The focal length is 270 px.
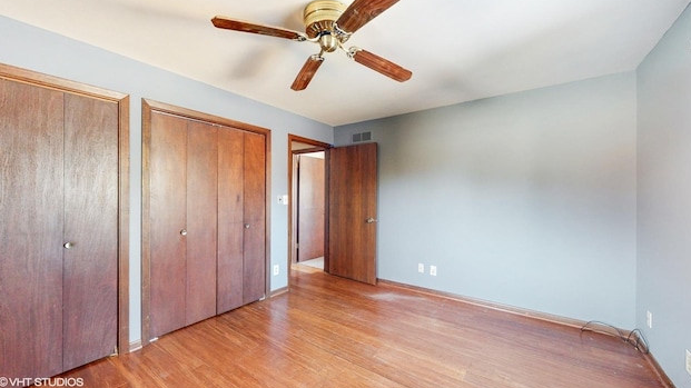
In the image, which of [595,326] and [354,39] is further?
[595,326]

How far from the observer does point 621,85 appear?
2.37 m

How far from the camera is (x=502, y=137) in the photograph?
9.62 feet

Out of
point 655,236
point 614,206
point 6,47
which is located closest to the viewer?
point 6,47

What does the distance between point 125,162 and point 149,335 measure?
1.46 meters

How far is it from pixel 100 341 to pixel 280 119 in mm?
2690

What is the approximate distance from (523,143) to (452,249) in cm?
141

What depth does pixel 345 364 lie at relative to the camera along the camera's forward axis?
200 centimetres

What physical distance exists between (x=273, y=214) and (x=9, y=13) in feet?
8.05

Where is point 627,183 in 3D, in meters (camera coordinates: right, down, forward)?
(2.50, -0.09, 2.35)

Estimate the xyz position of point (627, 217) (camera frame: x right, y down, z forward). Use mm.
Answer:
(2491, 206, 2347)

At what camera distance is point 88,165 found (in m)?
1.97

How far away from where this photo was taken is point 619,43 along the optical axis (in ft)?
6.30

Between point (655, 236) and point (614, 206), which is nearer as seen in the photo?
point (655, 236)

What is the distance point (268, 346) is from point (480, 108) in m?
3.26

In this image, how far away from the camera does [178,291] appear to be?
249 centimetres

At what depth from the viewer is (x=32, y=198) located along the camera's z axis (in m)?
1.76

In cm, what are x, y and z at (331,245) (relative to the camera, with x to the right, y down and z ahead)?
(-22, 81, 422)

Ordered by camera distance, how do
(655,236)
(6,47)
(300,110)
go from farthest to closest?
1. (300,110)
2. (655,236)
3. (6,47)

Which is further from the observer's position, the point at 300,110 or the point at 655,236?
the point at 300,110

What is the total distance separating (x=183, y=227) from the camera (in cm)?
252

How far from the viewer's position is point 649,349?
81.0 inches

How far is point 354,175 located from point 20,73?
3155 mm
